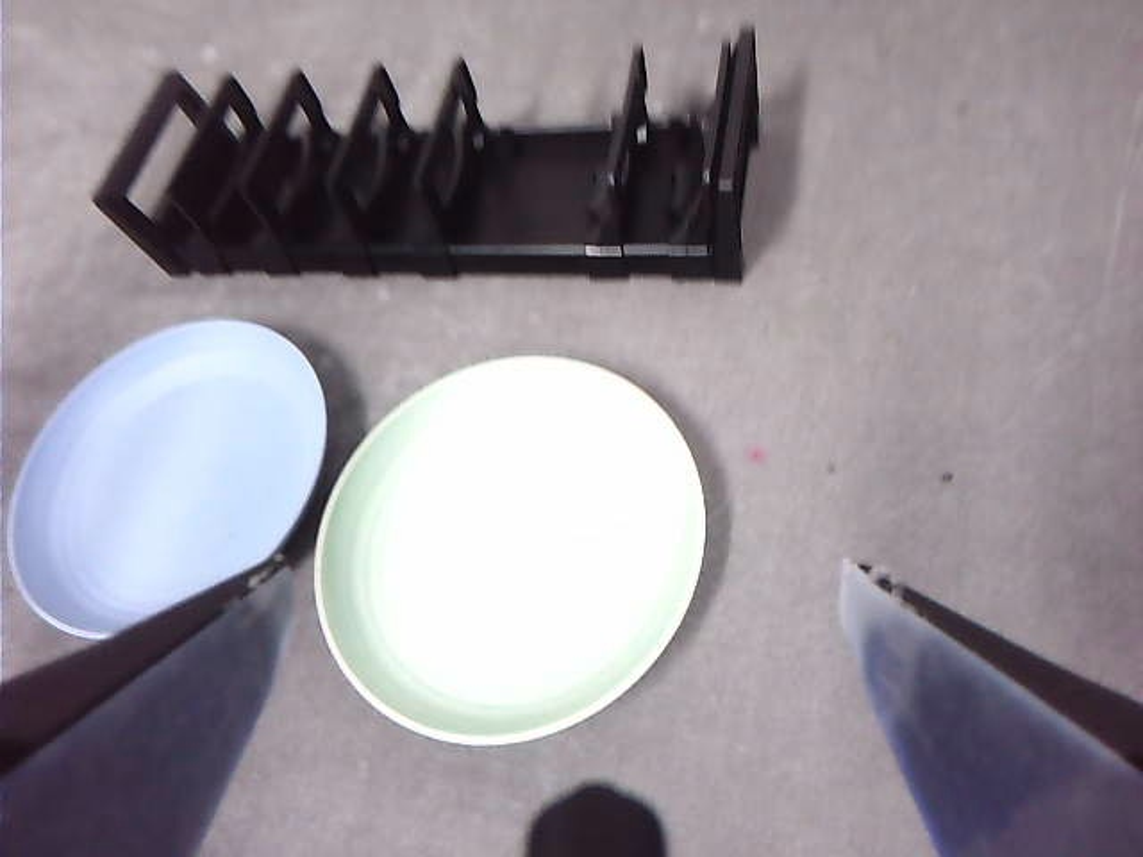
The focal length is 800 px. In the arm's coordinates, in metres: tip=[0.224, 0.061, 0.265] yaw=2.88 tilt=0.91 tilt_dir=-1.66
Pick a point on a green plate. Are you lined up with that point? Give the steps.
Green plate: pixel (509, 543)
Where the gripper would land if lowered straight down: (704, 775)
Gap right in the image ≈ -0.094 m
Gap up in the image ≈ 0.112 m
Image right, in the arm's axes = (cos(yaw), sin(yaw)) = (cos(2.88), sin(2.88)) = (-0.966, 0.259)
Image up, in the arm's axes = (-sin(yaw), cos(yaw)) = (-0.259, -0.966)
Move = gap right · image right + gap up · image up = -0.094 · (-0.966, 0.259) + 0.112 · (-0.259, -0.966) = (0.062, -0.133) m
New position = tip + move = (0.224, 0.061) + (0.062, -0.133) = (0.286, -0.072) m
Length of the move = √(0.062² + (-0.133)²) = 0.147 m
Lined up (within 0.02 m)? 0.147 ≥ 0.02, so no
